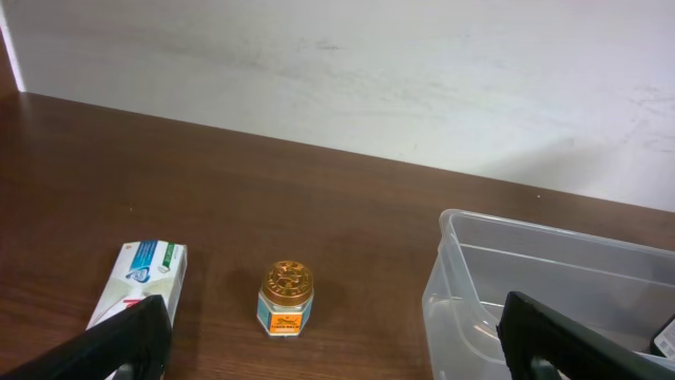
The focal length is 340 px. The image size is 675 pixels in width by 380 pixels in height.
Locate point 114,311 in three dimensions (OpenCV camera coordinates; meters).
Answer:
(-0.156, 0.084, 0.235)

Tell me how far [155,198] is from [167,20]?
31.0cm

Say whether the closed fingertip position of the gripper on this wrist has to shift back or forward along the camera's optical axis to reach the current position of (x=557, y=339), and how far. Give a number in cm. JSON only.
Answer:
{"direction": "back", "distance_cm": 2.3}

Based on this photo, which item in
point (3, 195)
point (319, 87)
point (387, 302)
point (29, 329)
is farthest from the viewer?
point (319, 87)

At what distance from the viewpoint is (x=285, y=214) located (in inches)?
16.65

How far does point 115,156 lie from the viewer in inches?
18.44

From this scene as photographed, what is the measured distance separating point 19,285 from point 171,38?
42.0cm

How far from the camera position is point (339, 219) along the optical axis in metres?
0.437

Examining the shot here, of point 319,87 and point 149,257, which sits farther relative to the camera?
point 319,87

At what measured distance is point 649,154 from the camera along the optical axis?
61.0cm

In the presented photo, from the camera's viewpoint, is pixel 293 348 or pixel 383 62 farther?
pixel 383 62

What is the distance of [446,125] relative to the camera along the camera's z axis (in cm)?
59.7

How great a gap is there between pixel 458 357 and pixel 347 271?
0.154 meters

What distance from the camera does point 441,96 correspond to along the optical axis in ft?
1.884

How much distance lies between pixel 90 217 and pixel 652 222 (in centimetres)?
85.5

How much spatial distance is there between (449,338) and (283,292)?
12.4cm

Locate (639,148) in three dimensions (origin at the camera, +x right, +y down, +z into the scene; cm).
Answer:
(53.6, -7.6, 60.5)

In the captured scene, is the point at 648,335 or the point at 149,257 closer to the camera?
the point at 149,257

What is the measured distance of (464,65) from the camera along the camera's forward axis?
21.64 inches

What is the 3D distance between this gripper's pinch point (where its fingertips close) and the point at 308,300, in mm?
176

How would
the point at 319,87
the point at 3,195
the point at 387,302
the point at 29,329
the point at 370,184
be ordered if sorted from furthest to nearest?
the point at 319,87, the point at 370,184, the point at 3,195, the point at 387,302, the point at 29,329

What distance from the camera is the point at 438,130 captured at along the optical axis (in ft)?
1.979

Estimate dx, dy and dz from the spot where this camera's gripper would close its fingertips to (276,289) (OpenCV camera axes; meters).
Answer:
(-0.045, 0.040, 0.159)

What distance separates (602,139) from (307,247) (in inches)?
22.41

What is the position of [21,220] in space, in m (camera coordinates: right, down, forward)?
(-0.315, 0.029, 0.336)

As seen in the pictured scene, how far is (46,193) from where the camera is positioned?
0.375 m

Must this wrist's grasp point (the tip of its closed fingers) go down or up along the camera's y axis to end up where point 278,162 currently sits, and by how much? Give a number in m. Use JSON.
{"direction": "up", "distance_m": 0.080}
